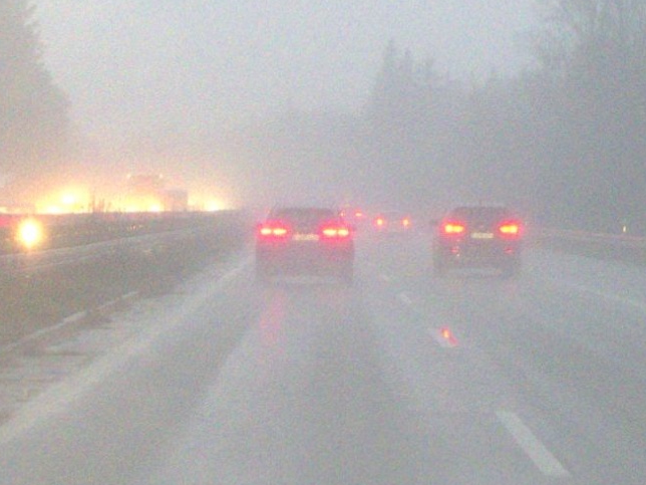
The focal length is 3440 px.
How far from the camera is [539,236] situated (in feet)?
249

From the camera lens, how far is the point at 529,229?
76.0 m

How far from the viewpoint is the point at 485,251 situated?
75866 mm

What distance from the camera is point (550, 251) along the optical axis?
75952 mm
